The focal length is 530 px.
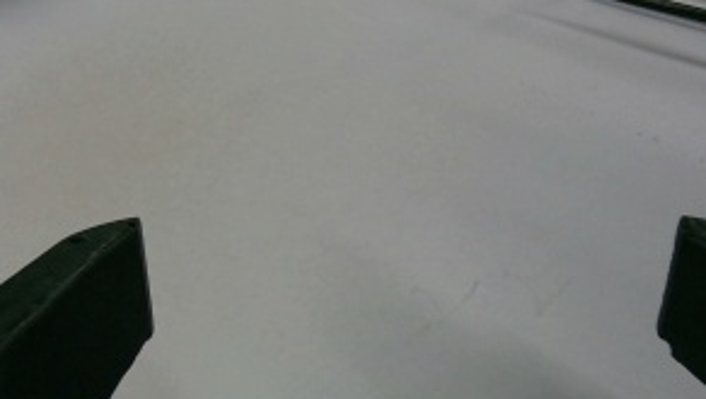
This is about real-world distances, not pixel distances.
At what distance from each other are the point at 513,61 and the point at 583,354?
0.403 feet

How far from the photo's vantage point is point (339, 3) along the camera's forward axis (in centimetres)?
26.5

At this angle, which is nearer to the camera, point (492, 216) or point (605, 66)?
point (492, 216)

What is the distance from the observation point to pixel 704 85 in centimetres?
18.3

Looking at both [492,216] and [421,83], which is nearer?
[492,216]

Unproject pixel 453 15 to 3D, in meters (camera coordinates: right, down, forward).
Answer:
(0.046, -0.084, 0.240)

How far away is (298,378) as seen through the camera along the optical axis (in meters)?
0.144

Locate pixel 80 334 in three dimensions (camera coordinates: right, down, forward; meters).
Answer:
(-0.037, 0.018, 0.071)

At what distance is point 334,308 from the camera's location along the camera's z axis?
15.6 centimetres

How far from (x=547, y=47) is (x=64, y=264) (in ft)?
0.646

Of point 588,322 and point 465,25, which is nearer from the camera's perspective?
point 588,322

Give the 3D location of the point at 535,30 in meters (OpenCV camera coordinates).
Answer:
(0.077, -0.072, 0.221)

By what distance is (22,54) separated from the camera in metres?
0.299

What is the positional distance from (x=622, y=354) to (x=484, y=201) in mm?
60

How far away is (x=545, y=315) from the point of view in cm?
14.2

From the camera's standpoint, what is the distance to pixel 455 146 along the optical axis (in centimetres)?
18.7

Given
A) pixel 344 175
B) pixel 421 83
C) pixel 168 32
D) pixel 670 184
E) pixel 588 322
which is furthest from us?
pixel 168 32

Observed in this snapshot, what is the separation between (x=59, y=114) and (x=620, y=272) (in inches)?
9.76

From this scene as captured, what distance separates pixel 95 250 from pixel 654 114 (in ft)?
0.584

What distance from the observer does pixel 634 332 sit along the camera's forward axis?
0.134 m

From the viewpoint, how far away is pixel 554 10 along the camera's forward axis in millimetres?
227

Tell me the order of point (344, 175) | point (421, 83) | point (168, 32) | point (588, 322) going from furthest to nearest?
1. point (168, 32)
2. point (421, 83)
3. point (344, 175)
4. point (588, 322)
